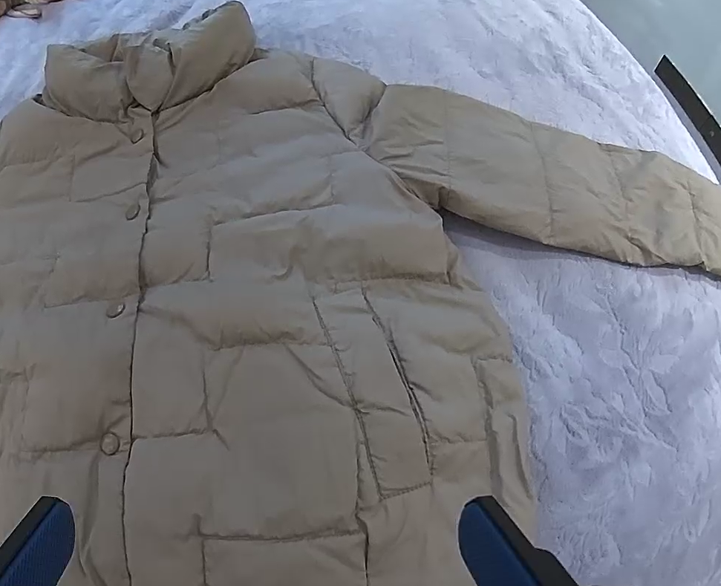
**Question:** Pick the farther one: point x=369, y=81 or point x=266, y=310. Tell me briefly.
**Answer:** Of point x=369, y=81 and point x=266, y=310, the one sitting further away is point x=369, y=81.

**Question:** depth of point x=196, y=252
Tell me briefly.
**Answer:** Point x=196, y=252 has a depth from the camera of 34.1cm.

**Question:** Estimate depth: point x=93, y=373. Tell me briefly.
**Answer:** The range from the camera to point x=93, y=373 is 28.5cm.

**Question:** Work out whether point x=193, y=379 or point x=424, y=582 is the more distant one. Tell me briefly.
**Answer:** Of point x=193, y=379 and point x=424, y=582, the more distant from the viewpoint is point x=193, y=379.

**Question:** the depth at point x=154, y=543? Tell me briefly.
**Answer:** The range from the camera to point x=154, y=543 is 23.0cm.

